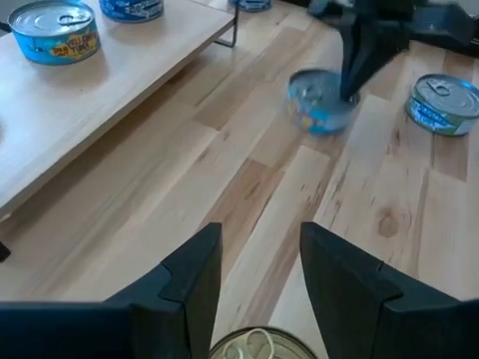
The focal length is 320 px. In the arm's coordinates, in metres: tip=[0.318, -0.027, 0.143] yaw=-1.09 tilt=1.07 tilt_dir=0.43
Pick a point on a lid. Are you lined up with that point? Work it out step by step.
Lid: pixel (46, 18)
Going straight down, the gripper lands at: (235, 340)
Gap right in the image ≈ -0.209 m
Gap up in the image ≈ 0.298 m
Image right, in the arm's axes = (cos(yaw), sin(yaw)) = (cos(-1.09), sin(-1.09)) = (0.462, -0.887)
Image up, in the arm's axes = (-sin(yaw), cos(yaw)) = (0.887, 0.462)
Move = gap right * image right + gap up * image up = -0.209 * (0.462, -0.887) + 0.298 * (0.887, 0.462) = (0.168, 0.323) m
New position = tip + move = (0.318, -0.027) + (0.168, 0.323) = (0.486, 0.296) m
Distance to move = sqrt(0.168^2 + 0.323^2) = 0.364 m
Lined up (within 0.02 m)? 0.364 >= 0.02, so no
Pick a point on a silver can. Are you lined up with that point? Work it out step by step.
Silver can: pixel (447, 104)
Going straight down, the gripper lands at: (235, 340)
Gap right in the image ≈ 0.251 m
Gap up in the image ≈ 0.264 m
Image right, in the arm's axes = (cos(yaw), sin(yaw)) = (cos(-1.09), sin(-1.09)) = (0.462, -0.887)
Image up, in the arm's axes = (-sin(yaw), cos(yaw)) = (0.887, 0.462)
Move = gap right * image right + gap up * image up = 0.251 * (0.462, -0.887) + 0.264 * (0.887, 0.462) = (0.350, -0.101) m
New position = tip + move = (0.318, -0.027) + (0.350, -0.101) = (0.668, -0.128) m
Distance to move = sqrt(0.350^2 + (-0.101)^2) = 0.364 m
Lined up (within 0.02 m)? 0.364 >= 0.02, so no
